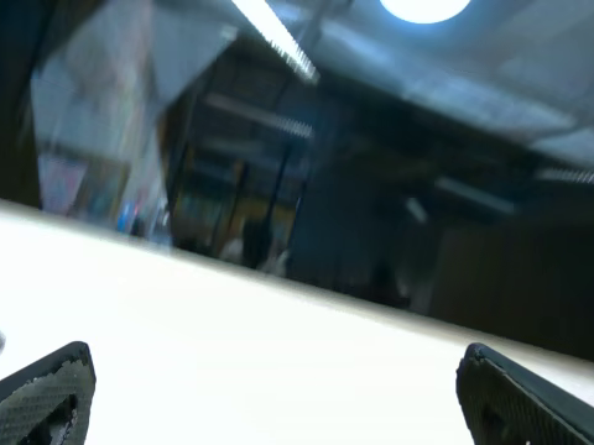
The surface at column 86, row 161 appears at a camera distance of 2.58 m.
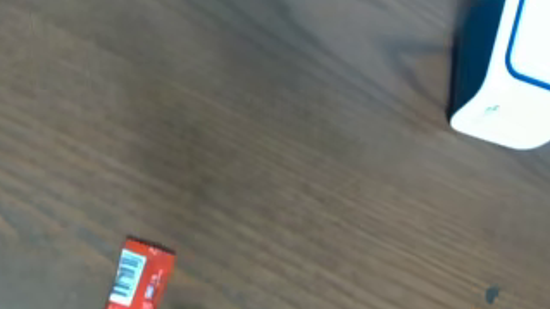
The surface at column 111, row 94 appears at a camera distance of 0.38 m.
